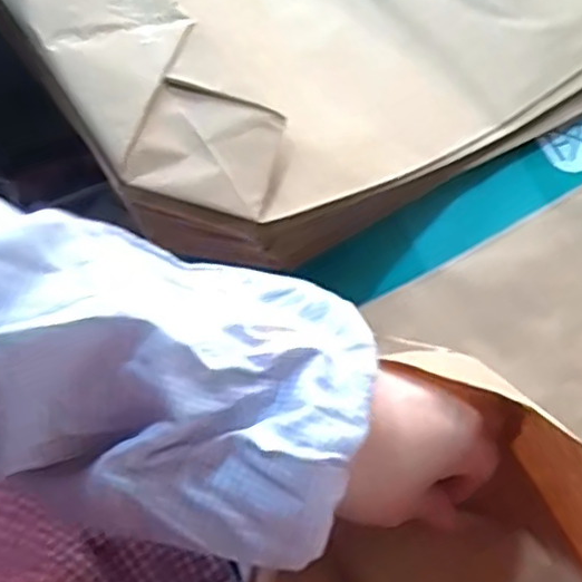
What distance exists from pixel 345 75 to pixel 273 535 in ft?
1.077

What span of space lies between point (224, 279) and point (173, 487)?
97 millimetres

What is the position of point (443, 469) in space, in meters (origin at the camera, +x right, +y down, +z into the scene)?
(0.065, 0.074, 0.305)

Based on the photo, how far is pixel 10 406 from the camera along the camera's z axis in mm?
273

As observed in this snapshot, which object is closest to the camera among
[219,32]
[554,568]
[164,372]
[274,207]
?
[164,372]

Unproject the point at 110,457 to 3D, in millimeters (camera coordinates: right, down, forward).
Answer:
(-63, 58, 276)

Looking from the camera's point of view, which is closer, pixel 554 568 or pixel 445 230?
pixel 554 568

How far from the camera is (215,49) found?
1.418ft

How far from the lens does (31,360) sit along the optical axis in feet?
0.867

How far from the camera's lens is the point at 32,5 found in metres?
0.421

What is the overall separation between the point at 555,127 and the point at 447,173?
90 mm

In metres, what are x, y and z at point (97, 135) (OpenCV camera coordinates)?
(-0.100, -0.082, 0.379)

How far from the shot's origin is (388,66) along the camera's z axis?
0.494 meters

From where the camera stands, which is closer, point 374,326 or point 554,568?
point 554,568

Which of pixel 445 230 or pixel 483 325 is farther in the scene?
pixel 445 230

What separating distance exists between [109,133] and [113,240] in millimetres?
83

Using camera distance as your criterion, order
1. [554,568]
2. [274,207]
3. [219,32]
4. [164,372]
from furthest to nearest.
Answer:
[219,32]
[274,207]
[554,568]
[164,372]

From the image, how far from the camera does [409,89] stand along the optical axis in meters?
0.482

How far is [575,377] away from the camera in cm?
37.6

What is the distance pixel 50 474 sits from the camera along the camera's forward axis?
0.988 ft

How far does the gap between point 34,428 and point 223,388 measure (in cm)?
7.1

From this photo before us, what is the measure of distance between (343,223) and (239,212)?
84mm

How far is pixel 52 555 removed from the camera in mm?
457
